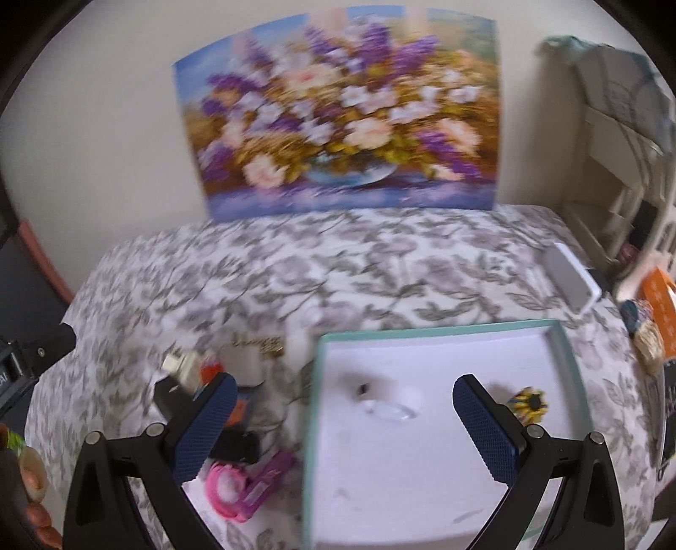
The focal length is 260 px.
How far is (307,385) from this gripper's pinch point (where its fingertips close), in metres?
0.156

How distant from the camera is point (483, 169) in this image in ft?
1.261

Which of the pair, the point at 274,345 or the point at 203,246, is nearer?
the point at 274,345

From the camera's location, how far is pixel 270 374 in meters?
0.282

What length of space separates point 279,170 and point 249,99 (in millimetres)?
156

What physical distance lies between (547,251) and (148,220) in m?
0.924

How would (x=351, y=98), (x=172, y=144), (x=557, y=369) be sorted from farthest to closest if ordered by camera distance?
(x=172, y=144)
(x=351, y=98)
(x=557, y=369)

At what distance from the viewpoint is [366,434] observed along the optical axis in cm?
22.6

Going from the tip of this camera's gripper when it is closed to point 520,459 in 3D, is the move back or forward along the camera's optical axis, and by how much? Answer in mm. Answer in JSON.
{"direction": "back", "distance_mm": 77}

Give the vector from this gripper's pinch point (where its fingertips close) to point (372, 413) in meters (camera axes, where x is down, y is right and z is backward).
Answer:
(0.077, 0.028, -0.110)

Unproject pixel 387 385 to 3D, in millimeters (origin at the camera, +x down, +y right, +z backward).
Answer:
(75, 38, -212)

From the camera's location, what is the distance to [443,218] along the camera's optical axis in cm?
42.8

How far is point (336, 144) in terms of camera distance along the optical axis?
1.299ft

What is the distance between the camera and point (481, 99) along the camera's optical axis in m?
0.297

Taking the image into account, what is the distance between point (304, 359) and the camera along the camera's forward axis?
11.41 inches

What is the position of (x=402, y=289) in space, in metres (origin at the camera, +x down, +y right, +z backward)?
(-0.012, 0.078, -0.337)

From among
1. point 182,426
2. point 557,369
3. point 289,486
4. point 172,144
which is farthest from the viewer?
point 172,144

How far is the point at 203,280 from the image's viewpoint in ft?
1.323

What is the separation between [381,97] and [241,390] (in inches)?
18.50

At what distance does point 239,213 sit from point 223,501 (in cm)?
50.8

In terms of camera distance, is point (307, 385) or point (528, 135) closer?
point (307, 385)

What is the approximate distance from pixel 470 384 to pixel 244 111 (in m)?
0.509

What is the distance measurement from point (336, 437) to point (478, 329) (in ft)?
0.616

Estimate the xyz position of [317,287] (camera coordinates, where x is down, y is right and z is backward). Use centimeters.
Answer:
(-1.6, -3.5, -35.7)

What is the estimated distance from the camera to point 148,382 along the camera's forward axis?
281 millimetres

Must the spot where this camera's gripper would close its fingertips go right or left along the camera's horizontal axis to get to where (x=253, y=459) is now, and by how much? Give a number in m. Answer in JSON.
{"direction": "left", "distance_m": 0.084}

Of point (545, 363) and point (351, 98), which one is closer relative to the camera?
point (545, 363)
